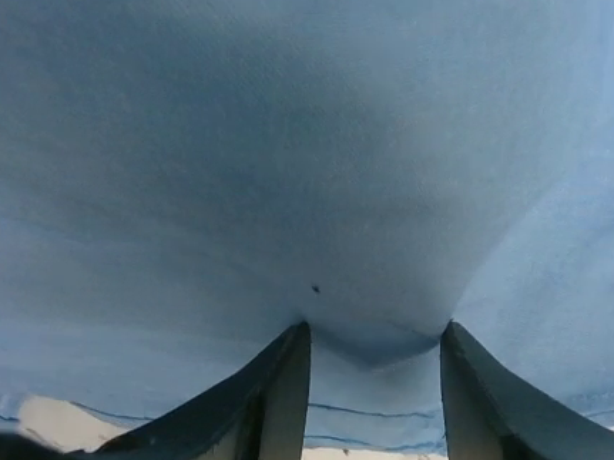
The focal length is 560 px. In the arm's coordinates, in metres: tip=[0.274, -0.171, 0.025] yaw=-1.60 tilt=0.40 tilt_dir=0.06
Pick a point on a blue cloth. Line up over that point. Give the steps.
Blue cloth: at (203, 136)
Going straight down, the gripper lands at: (376, 306)
Gap right in the picture ≈ -0.042 m
Gap up in the picture ≈ 0.051 m
Picture right, in the arm's axes = (cos(yaw), sin(yaw)) = (cos(-1.60), sin(-1.60)) = (-0.029, -1.000)
Picture up, in the arm's axes = (-sin(yaw), cos(yaw)) = (1.000, -0.029)
Move = gap right × picture right + gap up × picture up = -0.042 × (-0.029, -1.000) + 0.051 × (1.000, -0.029) = (0.052, 0.041) m
New position = tip + move = (0.274, -0.171) + (0.052, 0.041) = (0.326, -0.130) m
Distance to move = √(0.052² + 0.041²) = 0.066 m
Lined up before moving (within 0.02 m)? 0.066 ≥ 0.02, so no
